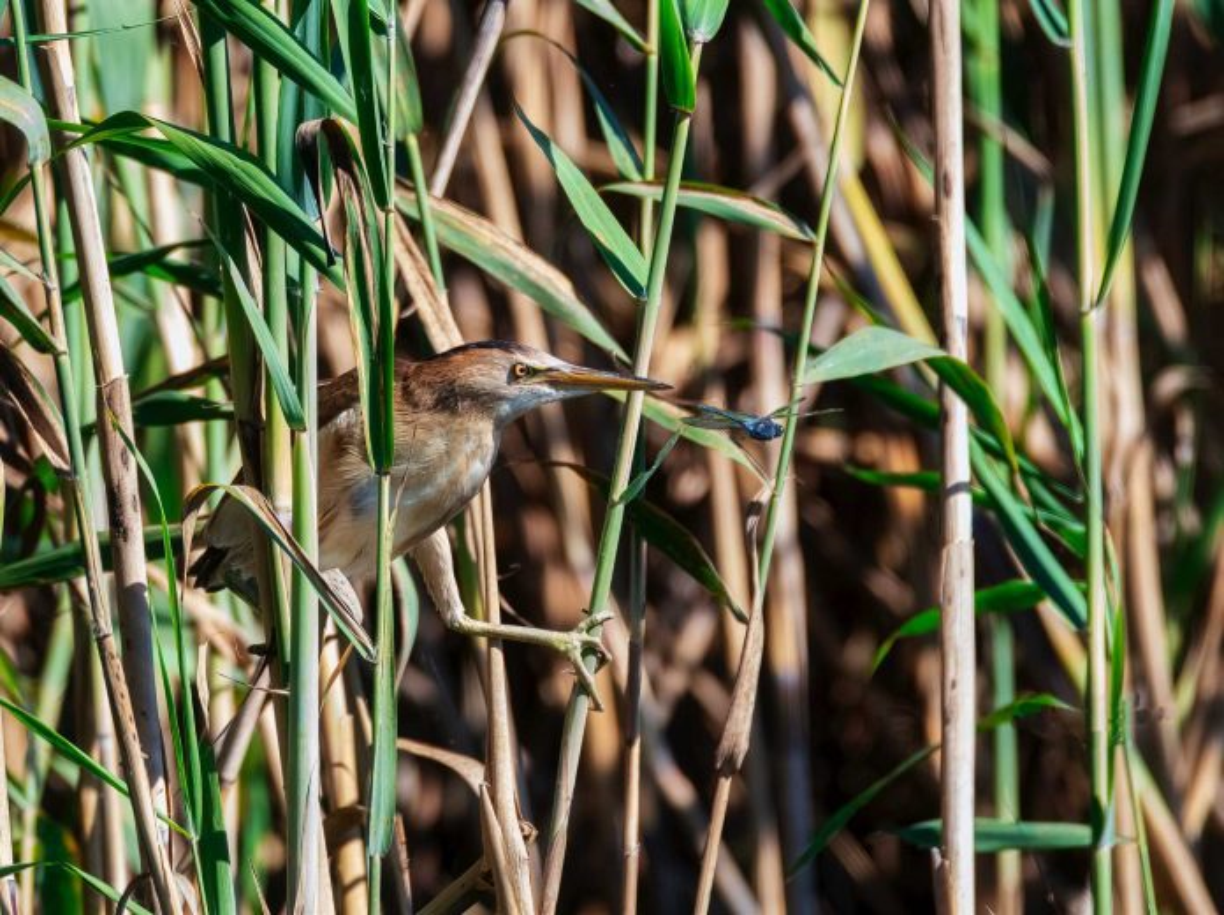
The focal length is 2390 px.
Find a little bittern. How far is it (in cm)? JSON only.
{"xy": [421, 474], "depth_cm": 131.9}
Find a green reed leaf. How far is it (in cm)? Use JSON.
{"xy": [512, 266], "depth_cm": 121.7}
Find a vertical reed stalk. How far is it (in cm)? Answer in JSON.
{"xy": [387, 521], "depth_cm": 99.3}
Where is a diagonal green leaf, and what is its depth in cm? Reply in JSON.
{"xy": [901, 769], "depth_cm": 122.6}
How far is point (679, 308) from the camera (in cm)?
179.0
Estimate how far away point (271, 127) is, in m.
1.033
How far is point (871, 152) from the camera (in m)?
1.781
